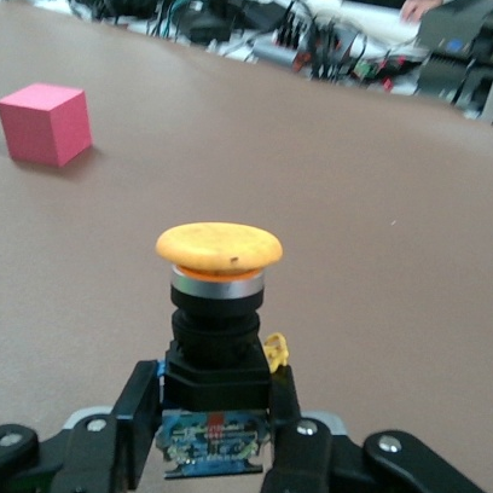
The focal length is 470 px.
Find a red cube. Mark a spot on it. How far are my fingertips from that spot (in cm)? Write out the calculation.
Where the fingertips would meet: at (213, 408), depth ≈ 16.4 cm
Red cube: at (44, 117), depth ≈ 42.9 cm
Ahead = object depth - fingertip depth = 42.9 - 16.4 = 26.5 cm
Right of the fingertips ≈ -17.3 cm
Down from the fingertips ≈ -16.7 cm
Distance = √(ahead² + right² + down²) = √(26.5² + (-17.3)² + (-16.7)²) = 35.8 cm
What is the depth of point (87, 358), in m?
0.28
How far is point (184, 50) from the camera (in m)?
0.82
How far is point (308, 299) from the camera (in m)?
0.32
